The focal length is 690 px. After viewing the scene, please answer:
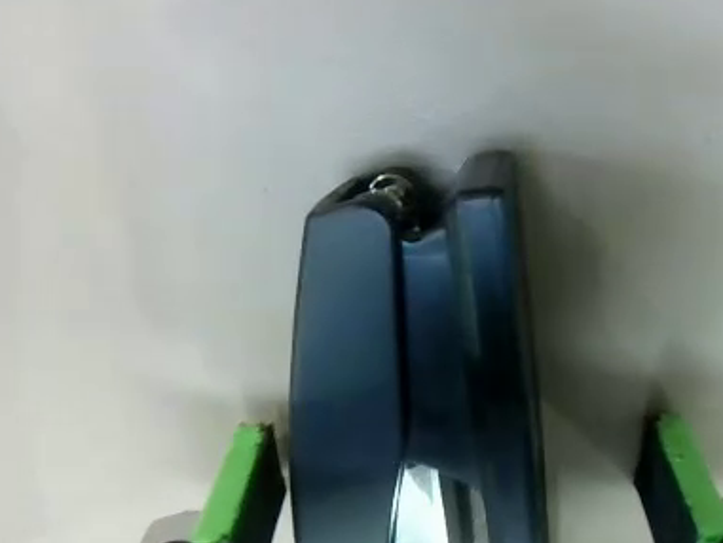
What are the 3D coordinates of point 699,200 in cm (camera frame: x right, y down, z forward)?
(6.6, -1.4, 12.2)

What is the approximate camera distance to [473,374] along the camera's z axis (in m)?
0.112

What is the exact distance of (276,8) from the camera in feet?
0.410

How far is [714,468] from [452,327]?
8.0 cm

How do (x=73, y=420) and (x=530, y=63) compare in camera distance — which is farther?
(x=73, y=420)

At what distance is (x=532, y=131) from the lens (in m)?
0.124

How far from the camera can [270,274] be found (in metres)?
0.143

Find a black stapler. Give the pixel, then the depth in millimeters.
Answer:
(414, 439), 120 millimeters

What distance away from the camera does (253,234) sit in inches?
5.55

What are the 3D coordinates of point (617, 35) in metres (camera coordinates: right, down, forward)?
(0.047, -0.044, 0.115)

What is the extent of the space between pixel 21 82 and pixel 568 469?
0.500 feet

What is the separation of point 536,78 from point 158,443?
12.3 cm

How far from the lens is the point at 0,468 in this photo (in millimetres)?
180

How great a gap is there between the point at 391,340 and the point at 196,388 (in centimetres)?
6.4

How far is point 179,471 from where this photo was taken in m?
0.166

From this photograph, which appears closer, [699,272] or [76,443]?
[699,272]

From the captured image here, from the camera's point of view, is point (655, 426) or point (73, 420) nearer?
point (655, 426)

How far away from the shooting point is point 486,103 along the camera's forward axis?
0.124 meters
